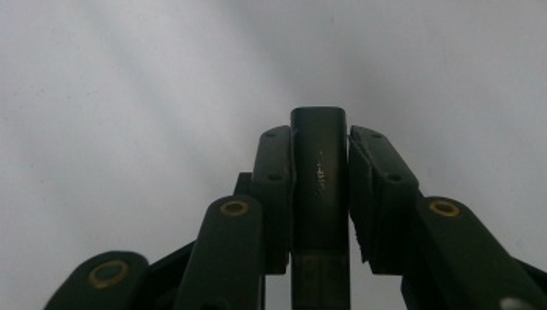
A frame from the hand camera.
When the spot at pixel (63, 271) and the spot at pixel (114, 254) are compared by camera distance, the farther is the spot at pixel (63, 271).
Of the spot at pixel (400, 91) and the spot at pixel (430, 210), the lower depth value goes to the spot at pixel (430, 210).
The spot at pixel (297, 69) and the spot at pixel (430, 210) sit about 95 millimeters from each other.
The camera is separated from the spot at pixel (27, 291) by 140 millimeters.
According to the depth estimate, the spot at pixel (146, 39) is 151 millimeters from the camera.
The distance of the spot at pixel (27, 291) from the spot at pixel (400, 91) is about 173 millimeters.
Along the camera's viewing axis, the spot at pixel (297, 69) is 147 millimeters out.
